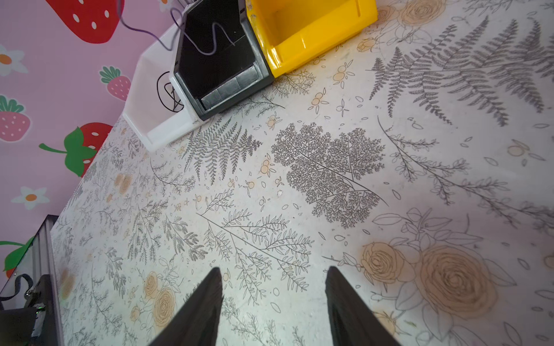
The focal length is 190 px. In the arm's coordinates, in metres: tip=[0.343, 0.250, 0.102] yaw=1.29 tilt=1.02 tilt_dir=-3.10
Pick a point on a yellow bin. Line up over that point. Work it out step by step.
Yellow bin: pixel (299, 34)
Where the gripper would land: (321, 276)
Error right in the picture ~ 0.018 m, ignoring height (the point only appears left of the landing spot because of the viewpoint)
Error up in the picture ~ 0.225 m
Picture right, in the arm's axes = (cos(yaw), sin(yaw)) = (cos(1.29), sin(1.29)) = (0.277, 0.961)
Picture up, in the arm's axes = (-sin(yaw), cos(yaw)) = (-0.961, 0.277)
Move = error right * picture right + error up * picture up = 0.018 * (0.277, 0.961) + 0.225 * (-0.961, 0.277) = (-0.211, 0.080) m
Target = tip + move = (0.343, 0.250) + (-0.211, 0.080) = (0.132, 0.330) m
Distance to move = sqrt((-0.211)**2 + 0.080**2) = 0.226 m
Lined up before the move (within 0.02 m)? 0.226 >= 0.02, so no
